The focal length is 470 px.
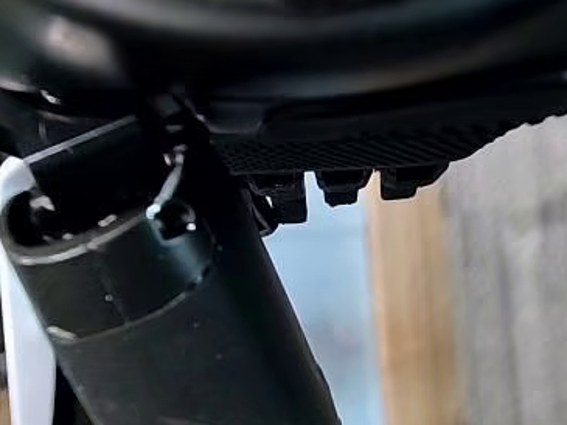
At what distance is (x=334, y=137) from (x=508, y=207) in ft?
2.005

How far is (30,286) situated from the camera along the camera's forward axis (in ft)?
0.202

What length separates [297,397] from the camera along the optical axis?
0.070 m

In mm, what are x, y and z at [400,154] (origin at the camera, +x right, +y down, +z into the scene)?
(18, -9, 75)

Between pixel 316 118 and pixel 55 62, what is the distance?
0.102 ft

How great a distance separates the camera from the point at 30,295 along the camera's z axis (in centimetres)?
6.3

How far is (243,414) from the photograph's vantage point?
67 mm

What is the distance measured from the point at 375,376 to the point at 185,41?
495 mm

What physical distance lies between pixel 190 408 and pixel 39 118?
0.144 ft

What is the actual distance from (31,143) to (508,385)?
2.158 ft

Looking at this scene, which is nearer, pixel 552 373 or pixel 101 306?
pixel 101 306

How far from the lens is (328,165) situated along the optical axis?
0.078 meters

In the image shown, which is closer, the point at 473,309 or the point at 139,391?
the point at 139,391

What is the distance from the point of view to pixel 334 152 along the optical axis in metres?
0.073

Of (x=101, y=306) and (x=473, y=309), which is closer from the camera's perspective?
(x=101, y=306)

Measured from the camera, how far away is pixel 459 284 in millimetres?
641

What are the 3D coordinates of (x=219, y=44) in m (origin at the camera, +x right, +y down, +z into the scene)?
(-0.007, -0.018, 0.053)

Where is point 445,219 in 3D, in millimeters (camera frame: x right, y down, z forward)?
(224, 11, 662)

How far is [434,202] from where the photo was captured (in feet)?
2.130

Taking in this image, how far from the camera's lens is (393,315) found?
21.06 inches
